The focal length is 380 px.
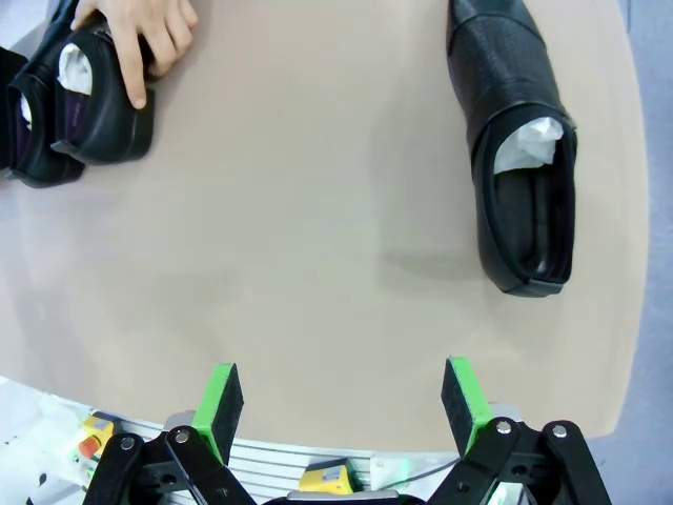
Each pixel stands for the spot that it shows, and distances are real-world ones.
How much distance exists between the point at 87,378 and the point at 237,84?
0.450 metres

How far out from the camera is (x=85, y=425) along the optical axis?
0.608 metres

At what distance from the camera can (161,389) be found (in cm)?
42.2

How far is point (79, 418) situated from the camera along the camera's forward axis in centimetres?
66.3

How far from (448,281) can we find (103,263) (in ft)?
1.276

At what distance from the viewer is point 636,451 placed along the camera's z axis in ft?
3.762

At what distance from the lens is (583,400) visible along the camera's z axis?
31.7 centimetres

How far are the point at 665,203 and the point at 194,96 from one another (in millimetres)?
1387

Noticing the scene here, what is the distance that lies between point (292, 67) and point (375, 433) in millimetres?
369

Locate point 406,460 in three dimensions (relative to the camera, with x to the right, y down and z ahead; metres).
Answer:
(0.103, 0.296, 0.508)

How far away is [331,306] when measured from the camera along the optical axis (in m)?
0.352

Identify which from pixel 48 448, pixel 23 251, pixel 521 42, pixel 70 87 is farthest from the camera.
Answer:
pixel 48 448

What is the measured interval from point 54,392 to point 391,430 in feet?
1.802

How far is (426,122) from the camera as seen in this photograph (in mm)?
302

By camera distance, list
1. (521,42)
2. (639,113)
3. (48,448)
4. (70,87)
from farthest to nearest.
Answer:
(48,448) > (70,87) > (639,113) > (521,42)

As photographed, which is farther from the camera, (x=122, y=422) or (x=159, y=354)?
(x=122, y=422)

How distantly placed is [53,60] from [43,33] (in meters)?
0.158

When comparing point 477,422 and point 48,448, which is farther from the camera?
point 48,448

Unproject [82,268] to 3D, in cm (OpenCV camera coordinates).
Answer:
(-32.7, 1.0, 41.5)

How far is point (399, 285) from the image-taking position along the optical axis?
33.5 centimetres

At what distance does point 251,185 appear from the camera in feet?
1.132

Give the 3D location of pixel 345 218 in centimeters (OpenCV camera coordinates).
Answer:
(0.7, -3.7, 33.3)

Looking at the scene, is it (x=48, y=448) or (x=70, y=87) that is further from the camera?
(x=48, y=448)
